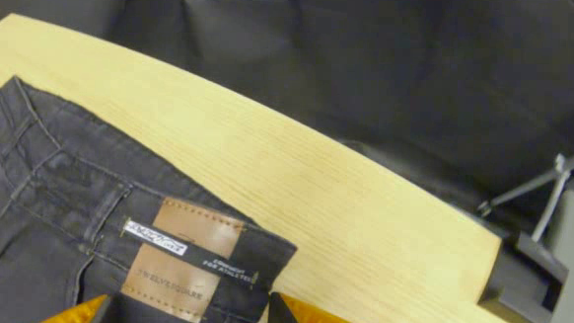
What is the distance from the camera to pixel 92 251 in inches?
6.20

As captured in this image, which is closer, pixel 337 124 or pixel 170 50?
pixel 170 50

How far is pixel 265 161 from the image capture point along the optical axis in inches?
8.95

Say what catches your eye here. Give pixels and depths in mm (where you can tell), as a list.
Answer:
- waist (51, 177): 177 mm
- clamp (535, 276)

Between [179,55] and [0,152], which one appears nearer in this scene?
[0,152]

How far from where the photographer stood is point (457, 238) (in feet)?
0.706

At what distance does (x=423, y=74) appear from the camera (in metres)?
0.849

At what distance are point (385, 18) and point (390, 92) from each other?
29.4 cm

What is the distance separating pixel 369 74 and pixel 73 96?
0.832 metres

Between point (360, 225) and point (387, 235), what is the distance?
22 millimetres

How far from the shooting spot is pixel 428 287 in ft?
0.627

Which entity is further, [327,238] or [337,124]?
[337,124]

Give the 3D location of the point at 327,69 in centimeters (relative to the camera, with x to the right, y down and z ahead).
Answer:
(13.6, -30.8, 91.6)

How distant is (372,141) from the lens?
47.10 inches

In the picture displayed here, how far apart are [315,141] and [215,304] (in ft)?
0.492

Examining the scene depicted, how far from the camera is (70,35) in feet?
0.977

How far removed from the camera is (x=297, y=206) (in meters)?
0.210

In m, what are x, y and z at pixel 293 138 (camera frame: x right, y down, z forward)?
(0.005, -0.020, 0.242)
